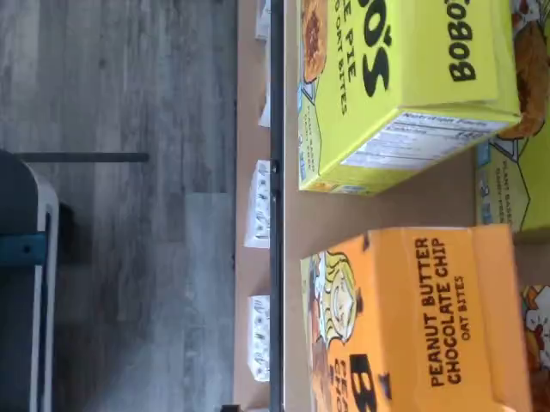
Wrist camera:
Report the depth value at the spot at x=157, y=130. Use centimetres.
105.1

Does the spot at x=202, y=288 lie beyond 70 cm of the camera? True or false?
true

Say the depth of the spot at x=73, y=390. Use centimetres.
94.8

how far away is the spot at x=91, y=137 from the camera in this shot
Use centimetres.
103.1

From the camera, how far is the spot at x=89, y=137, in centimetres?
103.0

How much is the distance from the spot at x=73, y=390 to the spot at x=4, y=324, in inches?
13.8

